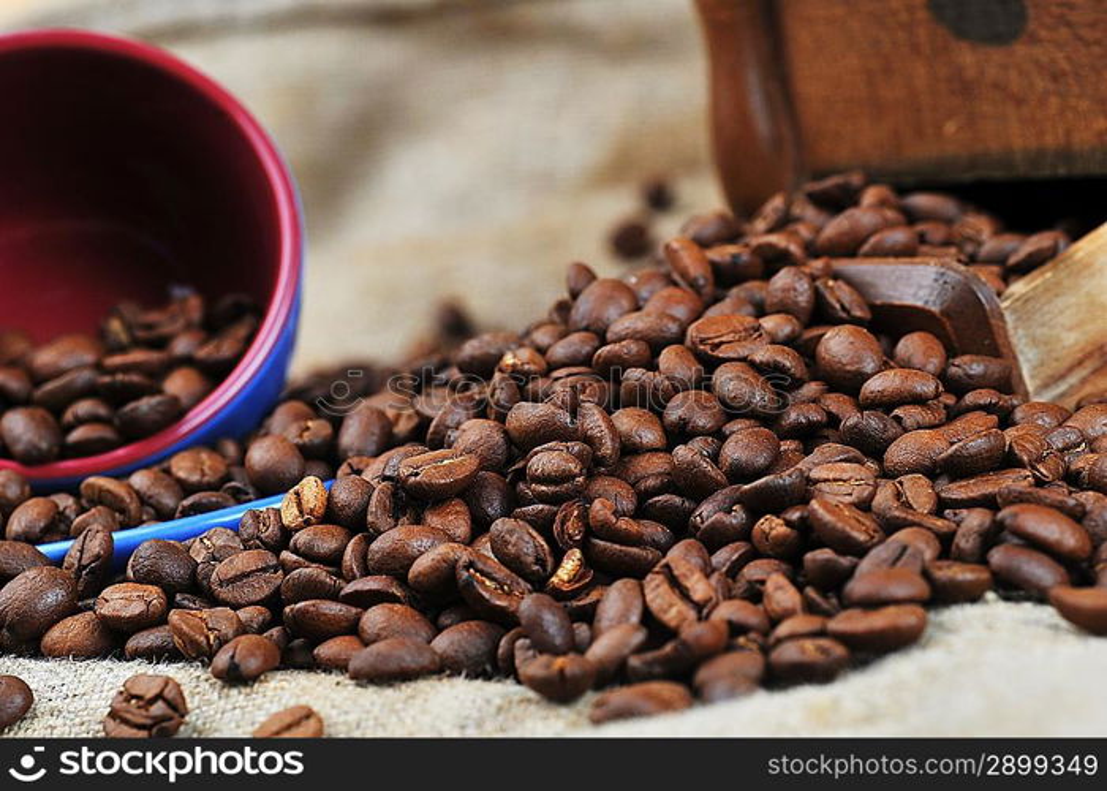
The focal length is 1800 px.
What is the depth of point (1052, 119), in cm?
29.2
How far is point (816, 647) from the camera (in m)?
0.20
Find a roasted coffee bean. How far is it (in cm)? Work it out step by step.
Location: (639, 701)
Edges: (589, 714), (690, 693)
Span in pixels = sqrt((690 - 589)^2 + (714 - 693)^2) = 103 px
Actual span: about 1.2 cm
Depth = focal length * actual span / span in pixels = 1800 * 1.2 / 103 = 21.0 cm
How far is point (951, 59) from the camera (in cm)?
30.0
